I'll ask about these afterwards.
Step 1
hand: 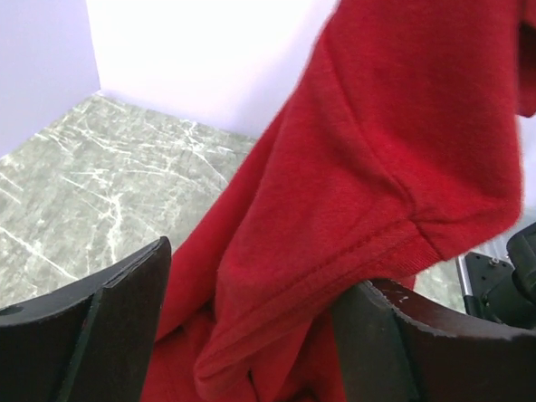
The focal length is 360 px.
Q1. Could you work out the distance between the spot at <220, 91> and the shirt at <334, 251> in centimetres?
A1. 61.1 cm

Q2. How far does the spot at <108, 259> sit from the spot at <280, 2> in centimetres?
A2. 45.5 cm

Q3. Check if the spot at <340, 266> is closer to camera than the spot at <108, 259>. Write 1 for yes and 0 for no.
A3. 1

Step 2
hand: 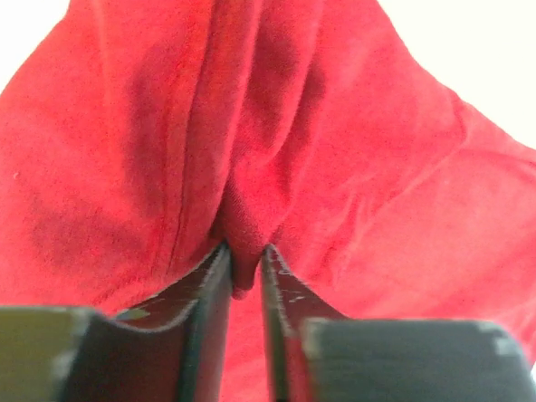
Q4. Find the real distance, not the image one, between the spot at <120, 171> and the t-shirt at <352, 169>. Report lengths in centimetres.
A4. 10.5 cm

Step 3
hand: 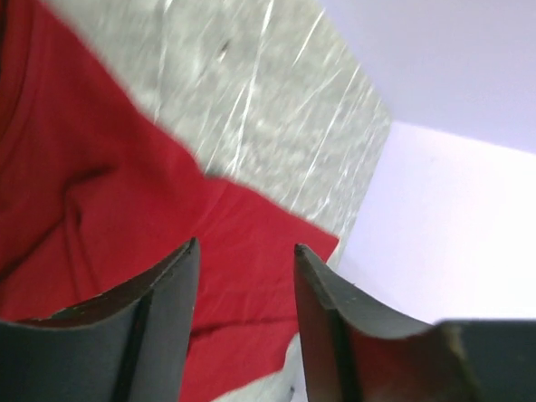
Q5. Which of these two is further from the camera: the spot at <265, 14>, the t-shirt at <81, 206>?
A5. the spot at <265, 14>

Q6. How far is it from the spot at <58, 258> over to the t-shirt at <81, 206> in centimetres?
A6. 3.2 cm

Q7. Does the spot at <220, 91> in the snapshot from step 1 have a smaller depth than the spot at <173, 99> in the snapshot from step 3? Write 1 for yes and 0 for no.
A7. 0

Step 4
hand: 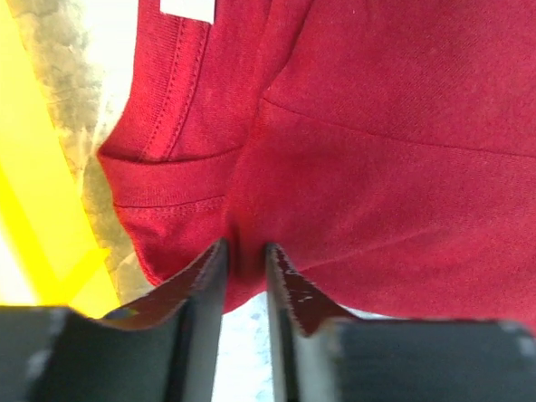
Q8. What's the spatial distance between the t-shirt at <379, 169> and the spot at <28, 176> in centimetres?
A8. 12.9 cm

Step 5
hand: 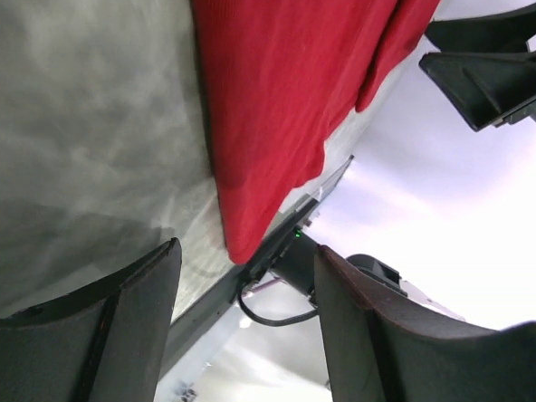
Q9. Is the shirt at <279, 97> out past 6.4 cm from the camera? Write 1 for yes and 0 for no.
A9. 1

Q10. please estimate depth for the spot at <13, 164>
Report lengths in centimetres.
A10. 6.5 cm

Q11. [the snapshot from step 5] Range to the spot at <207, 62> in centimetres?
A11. 9.5 cm

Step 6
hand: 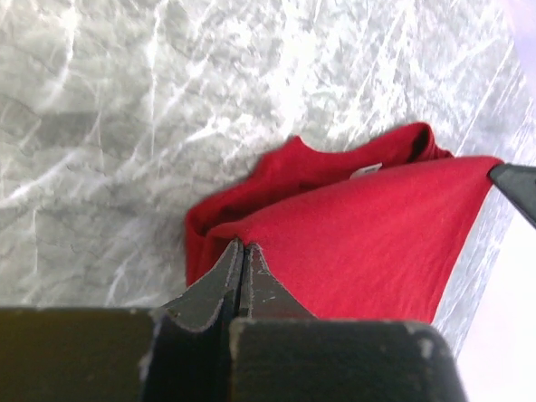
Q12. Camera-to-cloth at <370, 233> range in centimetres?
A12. 25.0 cm

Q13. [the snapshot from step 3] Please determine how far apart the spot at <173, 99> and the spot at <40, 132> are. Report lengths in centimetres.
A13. 9.4 cm

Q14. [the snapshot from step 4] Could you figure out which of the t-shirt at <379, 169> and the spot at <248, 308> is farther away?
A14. the spot at <248, 308>

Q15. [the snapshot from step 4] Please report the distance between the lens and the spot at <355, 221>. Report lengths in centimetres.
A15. 15.1 cm

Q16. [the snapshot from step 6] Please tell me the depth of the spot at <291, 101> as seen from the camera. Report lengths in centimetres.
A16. 21.3 cm

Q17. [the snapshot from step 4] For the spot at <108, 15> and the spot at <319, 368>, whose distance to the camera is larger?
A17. the spot at <108, 15>

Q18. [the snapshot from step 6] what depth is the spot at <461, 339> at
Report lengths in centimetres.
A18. 65.9 cm

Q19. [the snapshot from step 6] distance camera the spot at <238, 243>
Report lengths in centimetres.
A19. 14.5 cm

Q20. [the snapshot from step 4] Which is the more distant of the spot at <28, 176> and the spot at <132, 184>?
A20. the spot at <132, 184>

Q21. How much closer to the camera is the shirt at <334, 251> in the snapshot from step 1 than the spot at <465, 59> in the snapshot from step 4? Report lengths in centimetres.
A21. 2.0 cm

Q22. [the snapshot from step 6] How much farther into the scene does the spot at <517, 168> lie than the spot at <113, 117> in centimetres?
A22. 15.5 cm

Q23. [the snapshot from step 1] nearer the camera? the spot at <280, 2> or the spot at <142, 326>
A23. the spot at <142, 326>

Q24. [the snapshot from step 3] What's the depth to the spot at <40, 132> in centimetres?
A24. 15.3 cm

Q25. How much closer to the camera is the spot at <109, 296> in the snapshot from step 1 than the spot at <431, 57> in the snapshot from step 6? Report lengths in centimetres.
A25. 21.7 cm

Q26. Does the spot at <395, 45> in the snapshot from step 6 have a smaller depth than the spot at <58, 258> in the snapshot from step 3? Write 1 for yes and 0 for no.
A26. 0

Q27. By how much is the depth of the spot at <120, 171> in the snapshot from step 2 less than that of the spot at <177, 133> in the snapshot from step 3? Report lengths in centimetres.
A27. 11.8 cm

